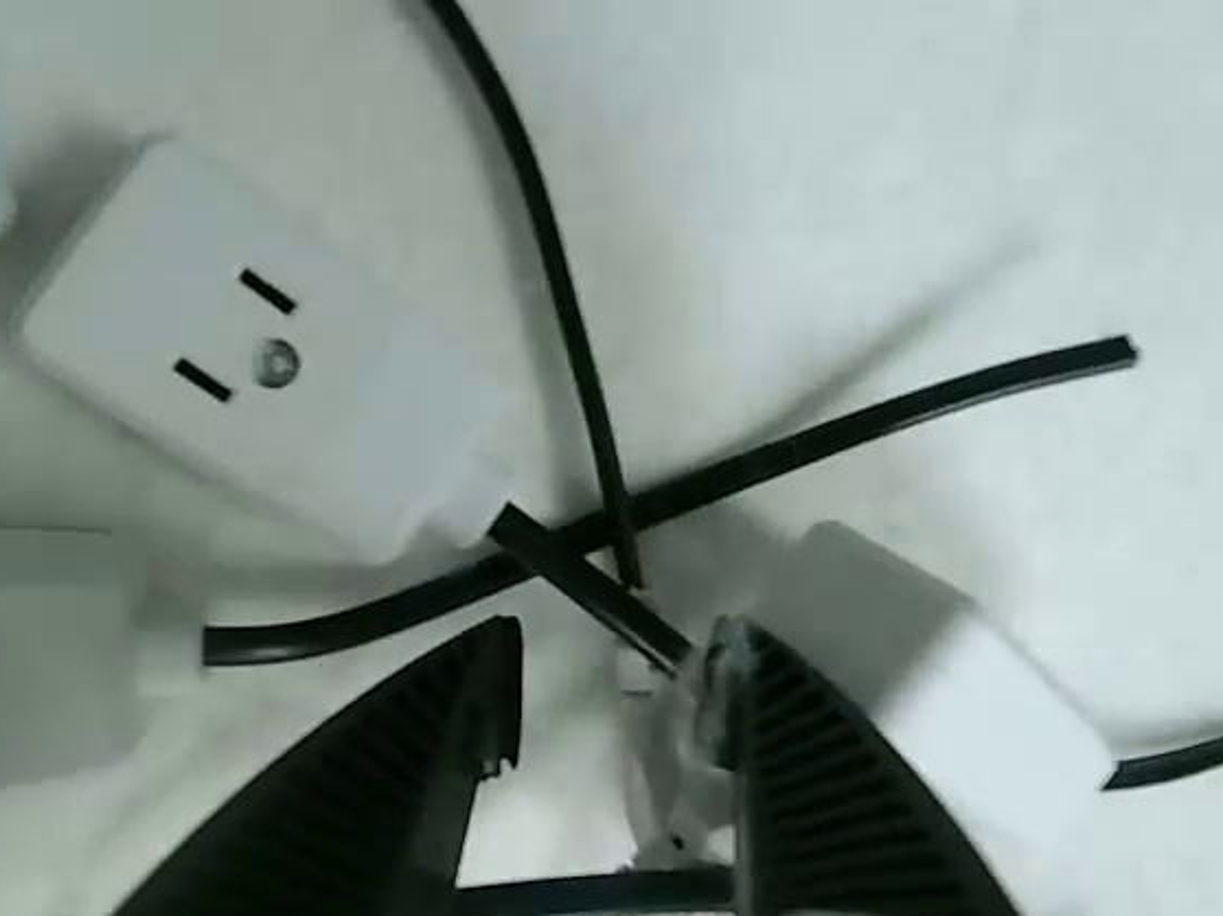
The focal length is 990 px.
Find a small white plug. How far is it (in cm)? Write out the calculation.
Position in the image: (9, 645)
Edges: (33, 531), (33, 779)
Apparent size = 779 - 531 = 248 px
Physical size ≈ 3.2 cm
Distance = focal length · physical size / apparent size = 990 · 3.2 / 248 = 12.8 cm
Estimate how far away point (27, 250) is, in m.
0.134
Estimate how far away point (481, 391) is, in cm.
13.3
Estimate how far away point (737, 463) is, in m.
0.155
